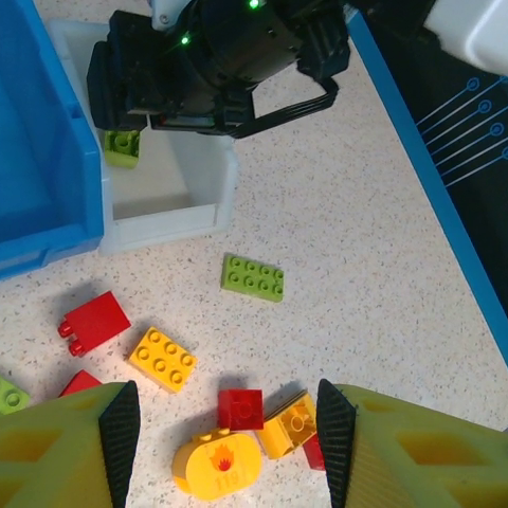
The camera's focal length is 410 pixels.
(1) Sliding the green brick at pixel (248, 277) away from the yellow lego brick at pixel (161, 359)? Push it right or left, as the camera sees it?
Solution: right
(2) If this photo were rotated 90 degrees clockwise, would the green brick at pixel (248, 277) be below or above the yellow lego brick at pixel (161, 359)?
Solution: below
